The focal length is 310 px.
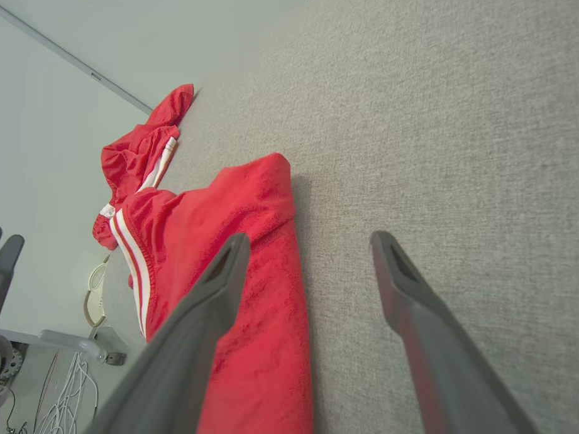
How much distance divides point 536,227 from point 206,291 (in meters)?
0.116

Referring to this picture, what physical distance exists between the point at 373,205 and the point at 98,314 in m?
1.091

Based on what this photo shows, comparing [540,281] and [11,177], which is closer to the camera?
[540,281]

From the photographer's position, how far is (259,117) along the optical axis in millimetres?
283

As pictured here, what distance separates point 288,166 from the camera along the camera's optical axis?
7.38 inches

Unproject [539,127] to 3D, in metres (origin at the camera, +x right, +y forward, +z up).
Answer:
(0.099, 0.118, 0.035)

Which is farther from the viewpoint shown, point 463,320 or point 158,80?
point 158,80

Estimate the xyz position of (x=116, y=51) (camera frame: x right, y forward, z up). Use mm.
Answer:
(-592, 1065, 570)

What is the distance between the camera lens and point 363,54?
0.701ft

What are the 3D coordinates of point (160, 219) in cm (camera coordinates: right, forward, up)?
(-10.7, 26.1, -0.2)

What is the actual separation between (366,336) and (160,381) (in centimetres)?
11.0

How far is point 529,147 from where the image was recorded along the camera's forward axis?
118 millimetres

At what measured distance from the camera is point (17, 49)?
3.467ft

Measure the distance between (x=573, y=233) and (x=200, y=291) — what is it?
0.123 metres

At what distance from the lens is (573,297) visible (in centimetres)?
9.7

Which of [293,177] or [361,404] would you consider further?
[293,177]

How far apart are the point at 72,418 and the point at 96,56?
1306mm

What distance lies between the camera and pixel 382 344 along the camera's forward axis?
141 mm

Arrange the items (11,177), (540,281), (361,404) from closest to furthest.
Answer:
(540,281) → (361,404) → (11,177)

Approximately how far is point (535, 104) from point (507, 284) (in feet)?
0.245

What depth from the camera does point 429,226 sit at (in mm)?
138

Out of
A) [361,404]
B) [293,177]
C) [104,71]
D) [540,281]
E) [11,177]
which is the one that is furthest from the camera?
[104,71]

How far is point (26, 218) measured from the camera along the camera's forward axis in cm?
105.5
